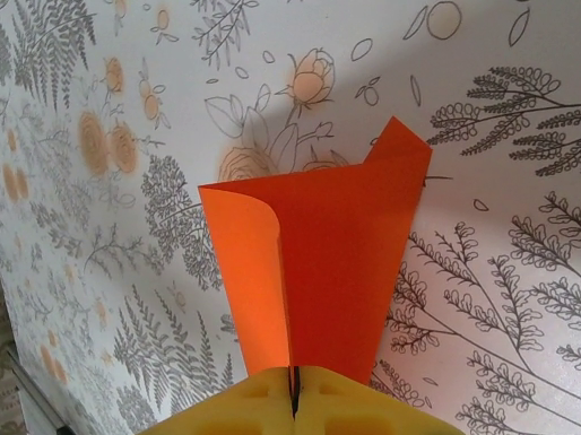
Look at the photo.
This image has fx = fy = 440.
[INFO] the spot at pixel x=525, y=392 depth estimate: 120 mm
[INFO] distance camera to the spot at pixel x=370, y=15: 127 mm
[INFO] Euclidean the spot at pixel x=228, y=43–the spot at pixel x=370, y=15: 64 mm
